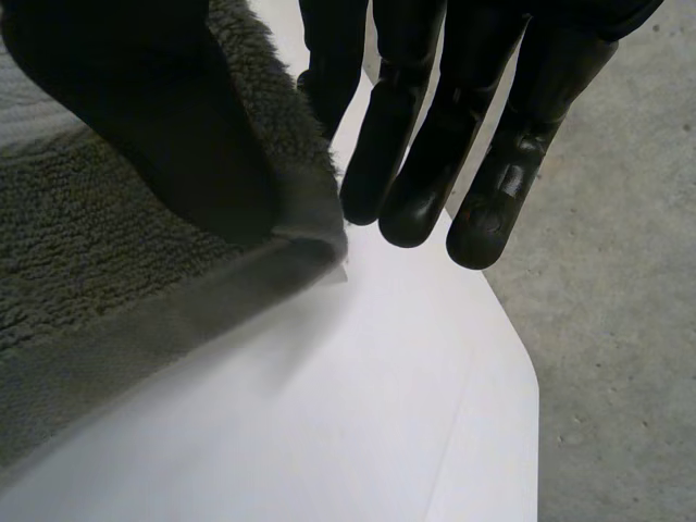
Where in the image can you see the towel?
[87, 250]

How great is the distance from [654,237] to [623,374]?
0.170 meters

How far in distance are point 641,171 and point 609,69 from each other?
110mm

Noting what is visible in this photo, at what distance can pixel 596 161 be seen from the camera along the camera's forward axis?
1.499 feet

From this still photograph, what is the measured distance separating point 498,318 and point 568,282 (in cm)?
9.3

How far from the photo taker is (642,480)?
534 mm

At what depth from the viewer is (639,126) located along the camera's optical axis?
433 millimetres

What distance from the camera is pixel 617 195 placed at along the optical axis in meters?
0.458

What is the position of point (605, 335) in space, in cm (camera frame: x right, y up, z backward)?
(30.9, -9.2, -50.3)

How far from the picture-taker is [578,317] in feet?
1.673

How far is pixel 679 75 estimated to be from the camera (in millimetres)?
409

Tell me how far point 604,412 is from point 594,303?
0.146 m

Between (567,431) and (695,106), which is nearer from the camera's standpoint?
(695,106)

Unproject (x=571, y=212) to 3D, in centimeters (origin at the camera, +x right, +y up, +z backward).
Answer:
(25.6, 5.1, -48.1)

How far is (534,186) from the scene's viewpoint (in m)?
0.488

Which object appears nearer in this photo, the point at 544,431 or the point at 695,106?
the point at 695,106

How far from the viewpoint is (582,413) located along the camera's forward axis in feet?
1.773
